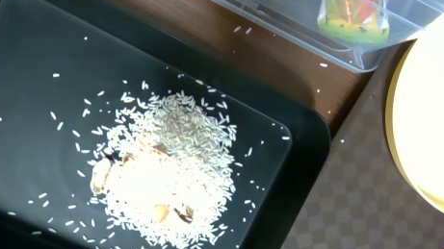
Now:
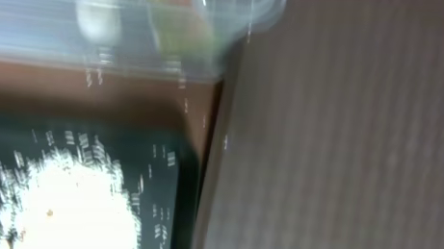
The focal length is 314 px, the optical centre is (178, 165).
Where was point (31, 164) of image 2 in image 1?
[154, 96]
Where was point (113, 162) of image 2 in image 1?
[230, 122]
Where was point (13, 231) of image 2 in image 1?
[116, 152]
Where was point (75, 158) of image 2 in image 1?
[197, 104]
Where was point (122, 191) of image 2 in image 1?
[230, 154]
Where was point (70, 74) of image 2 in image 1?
[221, 17]
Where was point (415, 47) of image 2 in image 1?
out of view
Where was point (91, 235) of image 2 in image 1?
[187, 182]
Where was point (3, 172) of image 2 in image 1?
[126, 93]
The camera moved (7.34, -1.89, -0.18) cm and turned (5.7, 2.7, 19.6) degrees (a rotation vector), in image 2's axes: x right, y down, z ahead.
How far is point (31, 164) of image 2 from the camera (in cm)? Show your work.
Same point in image 1: (154, 96)
Lens distortion: small
Corrected for the turn = (154, 96) rotated by (-5.7, -2.7, -19.6) degrees = (123, 142)
Shift in x = 123 - 31 = 92 px
Pixels from centre = 123 - 178 = -55 px
Depth = (focal length * move right - pixels from centre * move ahead) / shift = (314 * 7.34 - (-55) * (-0.18)) / 92 = (2304.76 - 9.9) / 92 = 2294.86 / 92 = 24.9 cm
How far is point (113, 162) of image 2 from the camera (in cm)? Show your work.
Same point in image 1: (230, 122)
Lens distortion: small
Corrected for the turn = (230, 122) rotated by (-5.7, -2.7, -19.6) degrees = (203, 141)
Shift in x = 203 - 113 = 90 px
Pixels from centre = 203 - 178 = 25 px
Depth = (focal length * move right - pixels from centre * move ahead) / shift = (314 * 7.34 - 25 * (-0.18)) / 90 = (2304.76 - (-4.5)) / 90 = 2309.26 / 90 = 25.7 cm
